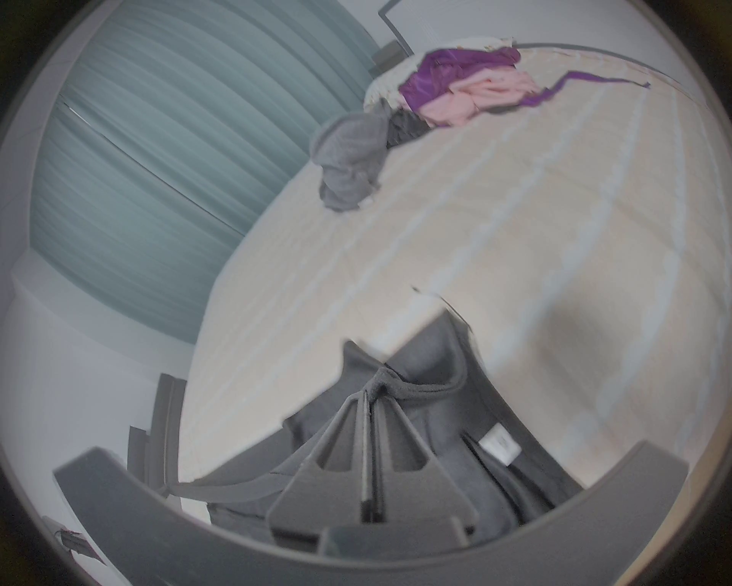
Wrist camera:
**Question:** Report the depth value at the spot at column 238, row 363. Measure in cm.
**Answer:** Maybe 36.3 centimetres.

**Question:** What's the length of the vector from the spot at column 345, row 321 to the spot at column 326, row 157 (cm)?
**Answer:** Estimated: 29.3 centimetres.

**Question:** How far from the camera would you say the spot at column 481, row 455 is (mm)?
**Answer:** 93 millimetres from the camera.

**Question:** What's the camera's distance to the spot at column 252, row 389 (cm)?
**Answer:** The camera is 28.8 centimetres from the spot at column 252, row 389.

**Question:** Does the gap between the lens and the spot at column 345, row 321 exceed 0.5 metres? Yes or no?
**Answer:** No.

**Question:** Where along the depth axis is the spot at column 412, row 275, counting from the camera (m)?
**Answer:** It's roughly 0.194 metres from the lens.

